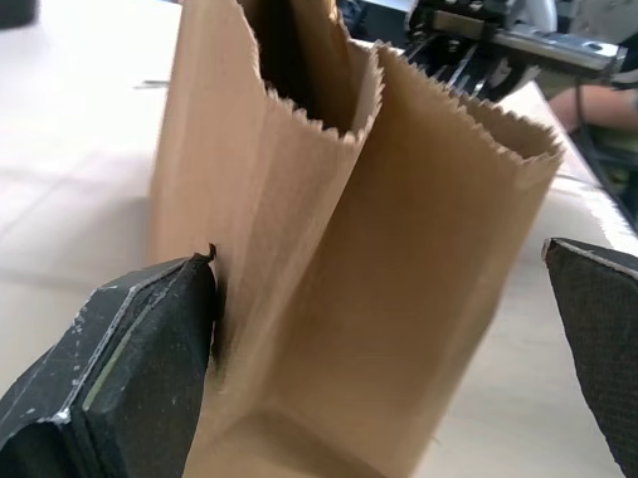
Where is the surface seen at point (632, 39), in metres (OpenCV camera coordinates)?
(0.186, -0.118, 0.285)

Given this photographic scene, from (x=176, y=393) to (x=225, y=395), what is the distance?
0.092 feet

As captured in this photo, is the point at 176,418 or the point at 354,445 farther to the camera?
the point at 354,445

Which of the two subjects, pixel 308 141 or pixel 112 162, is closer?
pixel 308 141

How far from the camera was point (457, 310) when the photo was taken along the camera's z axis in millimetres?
105

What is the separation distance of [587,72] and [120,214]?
0.232 meters

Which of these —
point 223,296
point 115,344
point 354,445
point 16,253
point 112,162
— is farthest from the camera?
point 112,162

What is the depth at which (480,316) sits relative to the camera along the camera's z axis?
10.8 cm

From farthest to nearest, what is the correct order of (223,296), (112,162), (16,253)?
(112,162) > (16,253) > (223,296)

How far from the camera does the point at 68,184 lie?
0.943 ft

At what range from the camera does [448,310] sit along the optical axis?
0.347 feet

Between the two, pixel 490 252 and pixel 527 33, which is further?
pixel 527 33

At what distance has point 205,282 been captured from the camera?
0.280ft

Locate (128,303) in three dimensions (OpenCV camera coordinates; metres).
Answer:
(-0.027, 0.009, 0.071)

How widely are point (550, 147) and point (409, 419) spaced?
0.265 feet

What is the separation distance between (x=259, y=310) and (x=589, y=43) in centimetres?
16.4

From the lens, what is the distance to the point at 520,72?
0.615 ft

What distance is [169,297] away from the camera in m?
0.075

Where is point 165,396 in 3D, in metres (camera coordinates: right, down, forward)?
(-0.021, 0.022, 0.070)

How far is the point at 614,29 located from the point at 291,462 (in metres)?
0.276

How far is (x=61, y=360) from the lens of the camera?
0.203ft

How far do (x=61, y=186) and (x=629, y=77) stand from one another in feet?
1.160

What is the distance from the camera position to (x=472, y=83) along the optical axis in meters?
0.185
